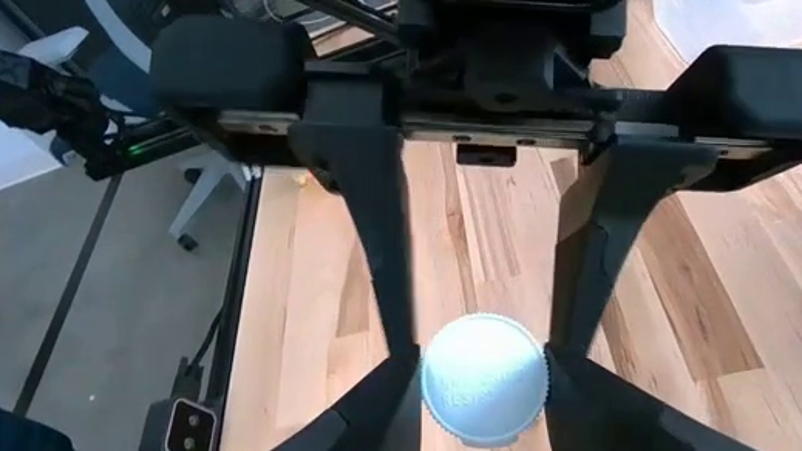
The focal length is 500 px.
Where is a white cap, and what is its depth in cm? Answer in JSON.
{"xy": [484, 365], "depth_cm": 10.0}
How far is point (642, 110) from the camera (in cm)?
15.7
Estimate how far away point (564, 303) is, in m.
0.155
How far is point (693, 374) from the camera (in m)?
0.323
